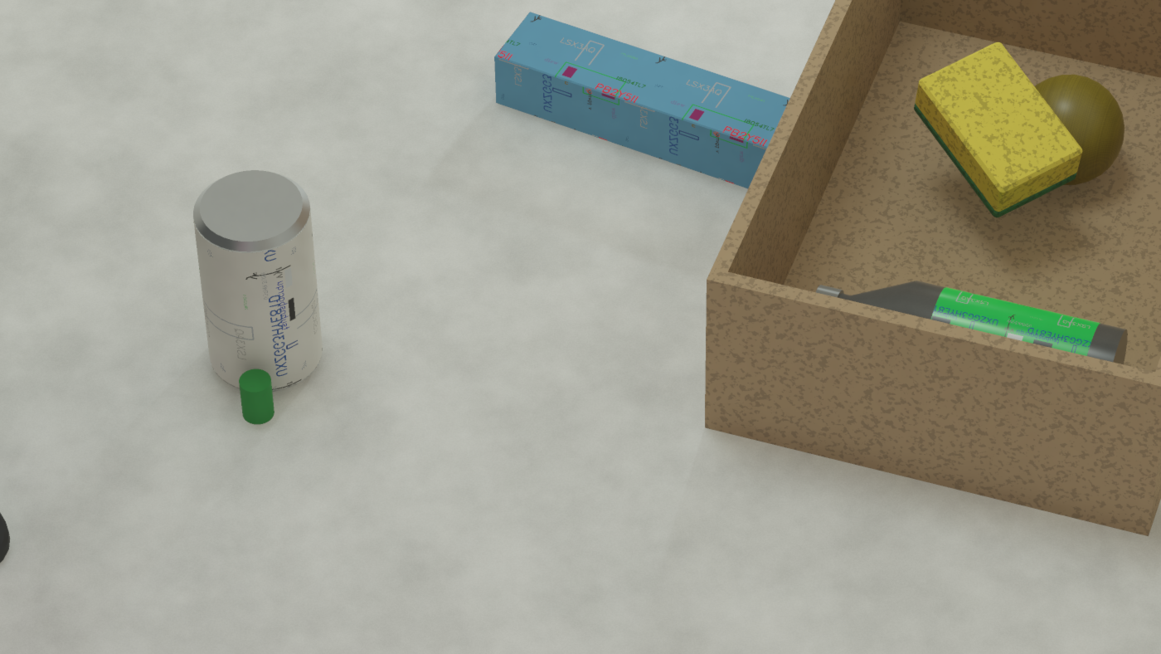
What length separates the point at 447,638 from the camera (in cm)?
216.4

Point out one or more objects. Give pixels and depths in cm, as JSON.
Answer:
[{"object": "sponge", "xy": [998, 129], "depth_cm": 232.5}, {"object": "can", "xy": [259, 277], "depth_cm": 222.3}]

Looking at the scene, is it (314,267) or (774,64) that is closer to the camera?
(314,267)

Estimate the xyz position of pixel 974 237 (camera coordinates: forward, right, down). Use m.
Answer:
(2.372, 0.236, -0.053)

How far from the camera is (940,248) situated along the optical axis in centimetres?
236.6

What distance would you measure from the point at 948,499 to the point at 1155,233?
0.250 meters

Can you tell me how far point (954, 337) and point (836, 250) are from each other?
0.227 meters

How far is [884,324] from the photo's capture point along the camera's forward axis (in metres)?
2.162

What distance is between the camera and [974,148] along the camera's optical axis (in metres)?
2.318

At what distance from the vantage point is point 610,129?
2.431m

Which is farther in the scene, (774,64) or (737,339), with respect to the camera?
(774,64)

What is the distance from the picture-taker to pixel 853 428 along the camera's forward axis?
2229 mm

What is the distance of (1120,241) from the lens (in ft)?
7.770

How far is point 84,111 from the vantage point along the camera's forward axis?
2.466 meters

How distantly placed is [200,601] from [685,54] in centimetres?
52.6

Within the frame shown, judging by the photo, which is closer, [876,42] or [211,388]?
[211,388]

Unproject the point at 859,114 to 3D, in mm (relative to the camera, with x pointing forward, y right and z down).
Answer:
(2450, 173, -132)

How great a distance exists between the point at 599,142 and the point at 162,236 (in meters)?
0.276
